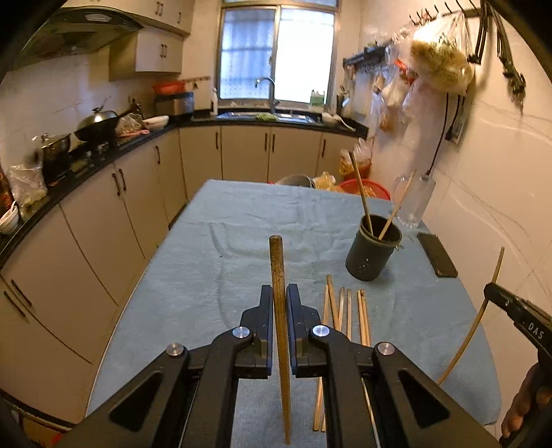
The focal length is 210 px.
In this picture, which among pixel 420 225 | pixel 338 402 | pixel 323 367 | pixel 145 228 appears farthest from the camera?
pixel 145 228

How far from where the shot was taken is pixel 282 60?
1.506 metres

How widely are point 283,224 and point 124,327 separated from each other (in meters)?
0.385

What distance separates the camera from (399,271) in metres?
0.392

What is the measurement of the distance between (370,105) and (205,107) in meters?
1.502

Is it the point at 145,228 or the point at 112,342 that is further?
the point at 145,228

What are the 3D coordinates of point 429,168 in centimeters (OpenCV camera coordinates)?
(62.3, -27.7, 66.4)

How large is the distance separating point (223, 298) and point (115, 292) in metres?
1.008

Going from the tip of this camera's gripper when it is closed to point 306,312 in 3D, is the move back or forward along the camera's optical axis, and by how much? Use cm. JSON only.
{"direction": "back", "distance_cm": 3.6}

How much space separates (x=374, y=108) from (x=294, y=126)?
1.919 ft

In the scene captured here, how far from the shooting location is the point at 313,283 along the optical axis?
1.169ft

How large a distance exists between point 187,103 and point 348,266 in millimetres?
1633

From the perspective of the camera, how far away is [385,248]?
1.029 feet

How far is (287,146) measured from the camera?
56.91 inches

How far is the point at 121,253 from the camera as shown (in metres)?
0.950

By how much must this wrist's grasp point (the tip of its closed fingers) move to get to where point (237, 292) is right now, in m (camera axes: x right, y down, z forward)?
(-0.062, 0.054, 0.199)

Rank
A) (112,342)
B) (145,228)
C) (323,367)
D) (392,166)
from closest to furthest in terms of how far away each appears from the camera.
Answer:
(323,367), (112,342), (392,166), (145,228)

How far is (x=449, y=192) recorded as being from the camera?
1.812 feet

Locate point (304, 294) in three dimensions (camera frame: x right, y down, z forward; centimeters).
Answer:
(4.6, 9.4, 33.8)

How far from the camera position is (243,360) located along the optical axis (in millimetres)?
68

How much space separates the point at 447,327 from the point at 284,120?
60.84 inches

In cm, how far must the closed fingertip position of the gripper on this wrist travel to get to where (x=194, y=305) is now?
22.2

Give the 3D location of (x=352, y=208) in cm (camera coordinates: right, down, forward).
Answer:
(21.7, -8.0, 57.2)

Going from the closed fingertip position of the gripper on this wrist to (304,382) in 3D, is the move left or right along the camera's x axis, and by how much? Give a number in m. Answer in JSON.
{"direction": "right", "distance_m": 0.037}

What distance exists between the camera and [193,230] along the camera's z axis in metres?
0.439

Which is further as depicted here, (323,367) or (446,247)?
(446,247)

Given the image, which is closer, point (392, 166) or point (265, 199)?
point (265, 199)
